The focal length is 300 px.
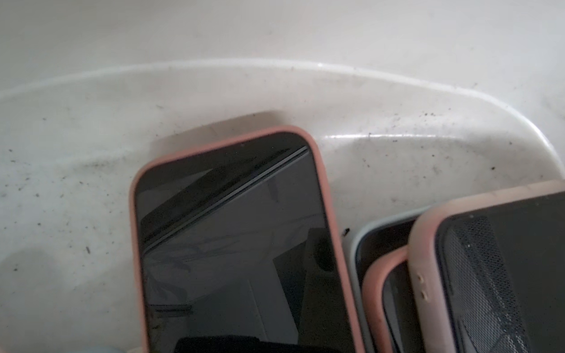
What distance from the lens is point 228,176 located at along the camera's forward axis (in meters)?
0.103

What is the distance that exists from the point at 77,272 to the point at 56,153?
4.6 cm

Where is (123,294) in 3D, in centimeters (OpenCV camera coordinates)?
(-6.6, 4.6, 12.2)

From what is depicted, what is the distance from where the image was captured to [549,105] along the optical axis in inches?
4.53

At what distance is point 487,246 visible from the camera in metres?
0.093

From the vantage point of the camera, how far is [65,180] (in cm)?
12.5

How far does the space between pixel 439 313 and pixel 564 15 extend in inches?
3.23

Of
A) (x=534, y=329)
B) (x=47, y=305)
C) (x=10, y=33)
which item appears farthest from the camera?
(x=47, y=305)

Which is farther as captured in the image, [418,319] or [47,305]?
[47,305]

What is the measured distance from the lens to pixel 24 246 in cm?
12.2

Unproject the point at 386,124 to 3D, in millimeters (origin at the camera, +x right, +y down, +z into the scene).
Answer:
(44, -20, 129)

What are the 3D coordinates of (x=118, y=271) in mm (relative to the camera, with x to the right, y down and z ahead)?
(-69, 38, 123)

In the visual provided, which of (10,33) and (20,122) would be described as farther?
(20,122)

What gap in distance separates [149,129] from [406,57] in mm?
95

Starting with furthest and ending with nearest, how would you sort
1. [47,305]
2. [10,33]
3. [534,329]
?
[47,305]
[534,329]
[10,33]

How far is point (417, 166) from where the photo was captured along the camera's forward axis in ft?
0.439

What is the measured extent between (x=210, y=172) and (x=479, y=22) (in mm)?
88

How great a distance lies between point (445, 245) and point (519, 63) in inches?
2.45

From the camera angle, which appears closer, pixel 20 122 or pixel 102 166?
pixel 20 122

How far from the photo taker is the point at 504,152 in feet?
0.431

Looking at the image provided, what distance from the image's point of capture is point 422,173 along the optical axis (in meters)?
0.134

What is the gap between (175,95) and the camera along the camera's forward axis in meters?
0.106

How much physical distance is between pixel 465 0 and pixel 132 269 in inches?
5.51
